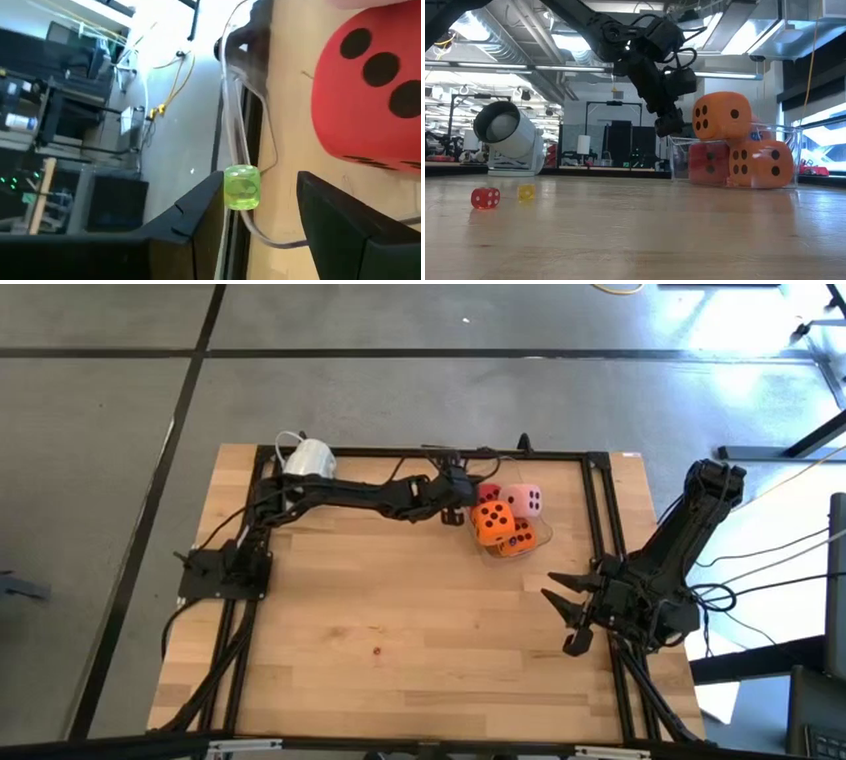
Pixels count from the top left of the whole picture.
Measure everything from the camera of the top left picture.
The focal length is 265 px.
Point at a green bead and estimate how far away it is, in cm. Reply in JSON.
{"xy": [242, 187], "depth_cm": 10.7}
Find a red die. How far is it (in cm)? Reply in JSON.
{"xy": [415, 94], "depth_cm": 11.3}
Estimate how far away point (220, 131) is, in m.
1.87
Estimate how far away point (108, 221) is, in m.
2.27
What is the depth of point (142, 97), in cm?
328.9
